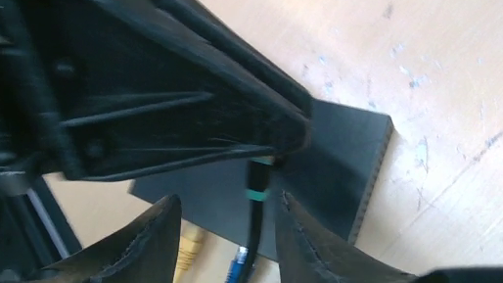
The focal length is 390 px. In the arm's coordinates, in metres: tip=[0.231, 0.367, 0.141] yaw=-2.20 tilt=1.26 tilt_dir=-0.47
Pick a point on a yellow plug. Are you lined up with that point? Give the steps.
Yellow plug: pixel (192, 238)
Where the gripper would land if it went straight down: (311, 235)
Gap right in the picture ≈ -0.085 m
Gap up in the picture ≈ 0.003 m
Picture right, in the arm's axes = (cos(yaw), sin(yaw)) = (cos(-2.20), sin(-2.20)) = (-0.589, -0.808)
Picture up, in the arm's axes = (-sin(yaw), cos(yaw)) = (0.808, -0.589)
Move = gap right · picture right + gap up · picture up = -0.085 · (-0.589, -0.808) + 0.003 · (0.808, -0.589) = (0.052, 0.067) m
Target = tip + move = (0.231, 0.367) + (0.052, 0.067) = (0.283, 0.434) m
Length of the move = √(0.052² + 0.067²) = 0.085 m
Lined up (within 0.02 m)? 0.085 ≥ 0.02, so no
